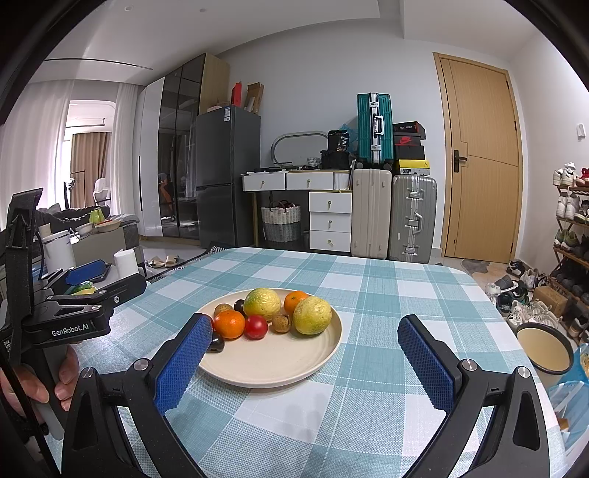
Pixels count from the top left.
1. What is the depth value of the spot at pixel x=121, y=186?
Around 93.9 inches.
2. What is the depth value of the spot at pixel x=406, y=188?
Around 57.7 inches.
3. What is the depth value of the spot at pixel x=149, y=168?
Around 93.5 inches.
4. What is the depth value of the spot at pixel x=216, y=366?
Around 8.4 inches.
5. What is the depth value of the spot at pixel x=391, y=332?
Around 11.0 inches.
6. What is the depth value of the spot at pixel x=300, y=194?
Around 80.9 inches.
